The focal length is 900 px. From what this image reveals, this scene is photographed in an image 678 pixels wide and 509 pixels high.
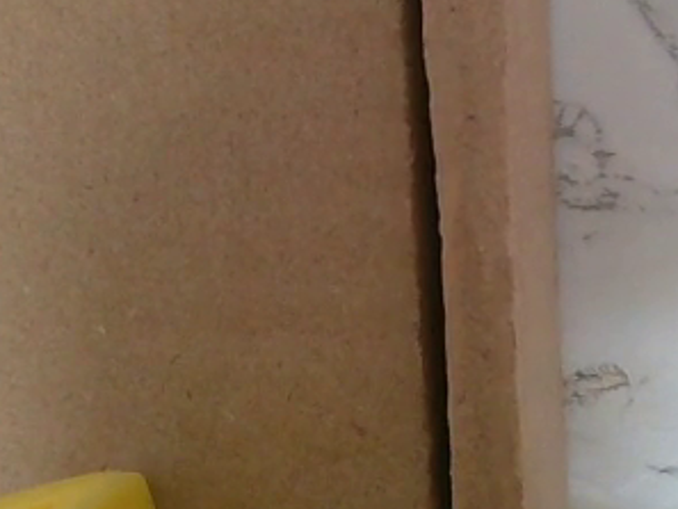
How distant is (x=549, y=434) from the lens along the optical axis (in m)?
0.13

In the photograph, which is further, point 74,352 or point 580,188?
point 74,352

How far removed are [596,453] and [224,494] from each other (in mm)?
55

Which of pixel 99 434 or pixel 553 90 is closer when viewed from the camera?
pixel 553 90

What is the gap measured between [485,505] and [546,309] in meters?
0.03

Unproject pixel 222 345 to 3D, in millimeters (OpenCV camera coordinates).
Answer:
(-17, 13, 135)

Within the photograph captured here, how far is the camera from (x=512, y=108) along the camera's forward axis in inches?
4.69

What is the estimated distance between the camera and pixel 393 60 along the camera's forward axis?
12.3cm

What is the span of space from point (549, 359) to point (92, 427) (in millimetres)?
69

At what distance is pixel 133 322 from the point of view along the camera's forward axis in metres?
0.14

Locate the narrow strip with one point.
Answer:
[480, 188]

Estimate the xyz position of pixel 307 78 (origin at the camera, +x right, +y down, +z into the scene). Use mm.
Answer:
(-4, -25, 127)

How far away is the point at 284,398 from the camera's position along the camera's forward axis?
0.13 m

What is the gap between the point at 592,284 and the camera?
0.12m

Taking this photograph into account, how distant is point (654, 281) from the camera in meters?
0.12

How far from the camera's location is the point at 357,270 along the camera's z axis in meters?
0.13
